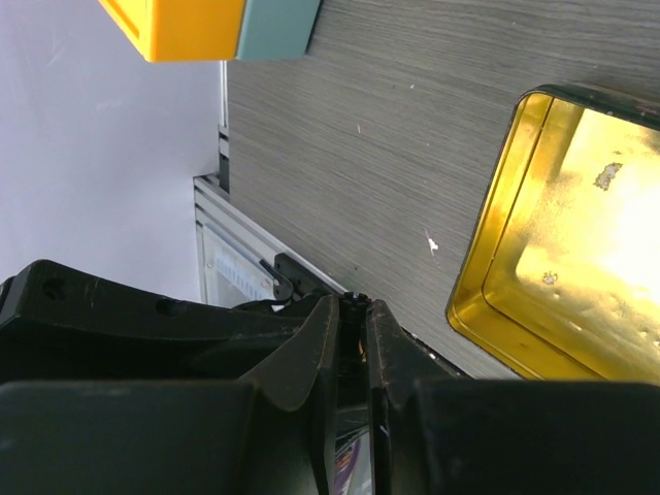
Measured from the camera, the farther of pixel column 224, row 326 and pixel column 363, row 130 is pixel column 363, row 130.
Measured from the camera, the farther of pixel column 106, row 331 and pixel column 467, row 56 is pixel column 467, row 56.
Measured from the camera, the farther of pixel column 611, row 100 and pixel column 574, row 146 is pixel column 574, row 146.
